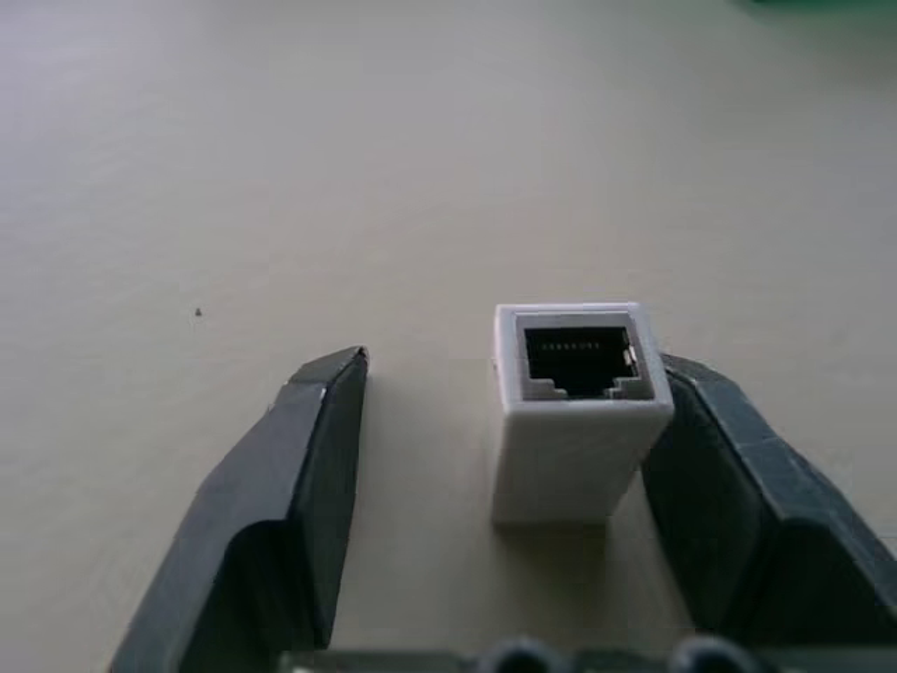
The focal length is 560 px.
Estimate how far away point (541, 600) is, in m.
0.087
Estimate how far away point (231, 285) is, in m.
0.124
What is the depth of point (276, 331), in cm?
11.7
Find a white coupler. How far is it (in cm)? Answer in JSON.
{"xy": [578, 407], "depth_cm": 7.1}
